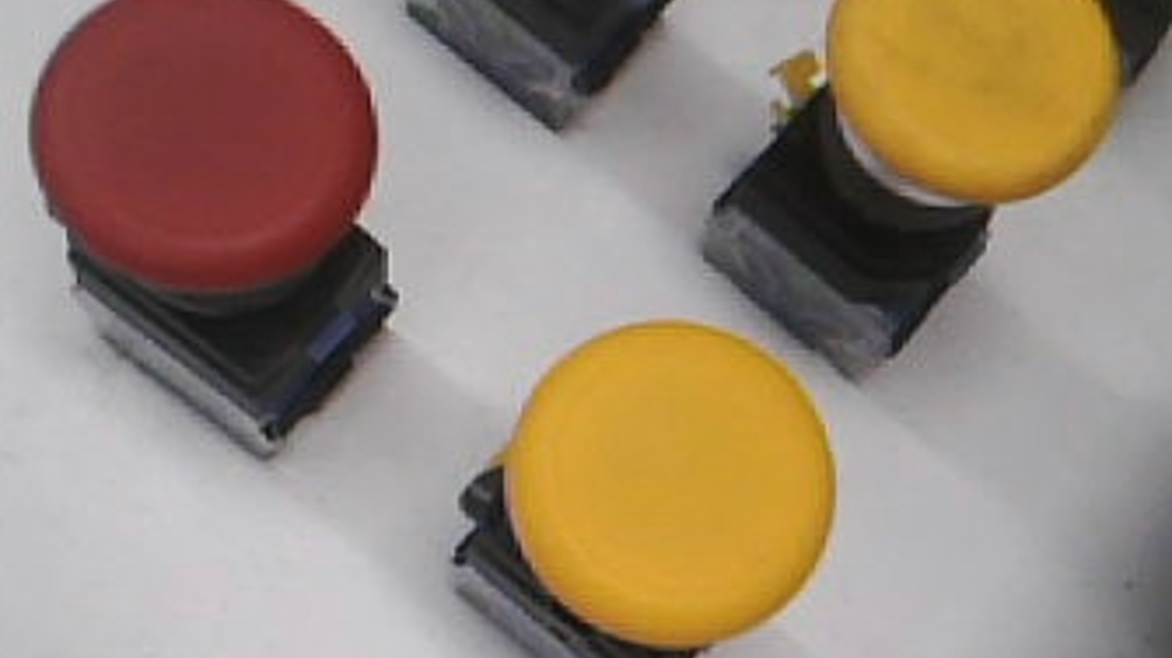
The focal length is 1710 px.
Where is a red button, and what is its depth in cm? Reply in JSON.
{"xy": [204, 134], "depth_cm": 19.4}
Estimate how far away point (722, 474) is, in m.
0.196
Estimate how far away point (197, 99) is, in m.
0.195
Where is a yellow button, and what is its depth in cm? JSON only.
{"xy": [669, 484], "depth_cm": 19.5}
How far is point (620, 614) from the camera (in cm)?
19.2
